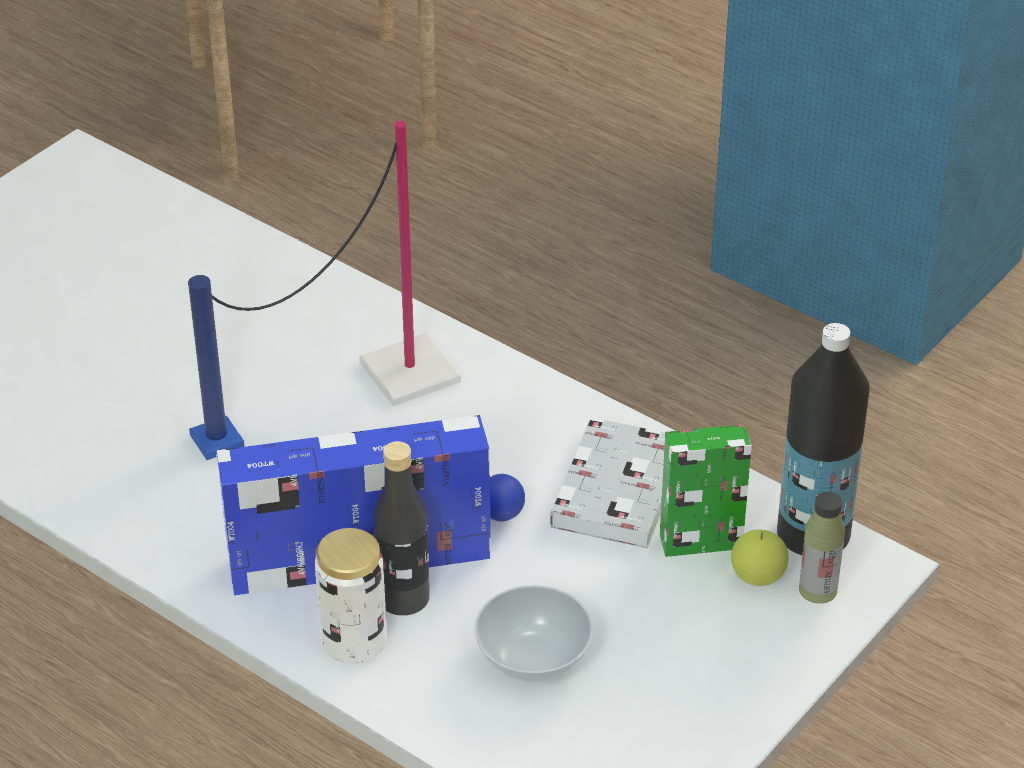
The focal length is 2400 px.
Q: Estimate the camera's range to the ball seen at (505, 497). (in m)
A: Approximately 2.84 meters
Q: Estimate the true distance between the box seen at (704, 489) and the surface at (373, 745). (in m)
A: Approximately 0.48 meters
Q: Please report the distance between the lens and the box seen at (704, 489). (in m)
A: Approximately 2.77 meters
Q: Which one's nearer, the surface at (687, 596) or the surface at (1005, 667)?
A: The surface at (687, 596)
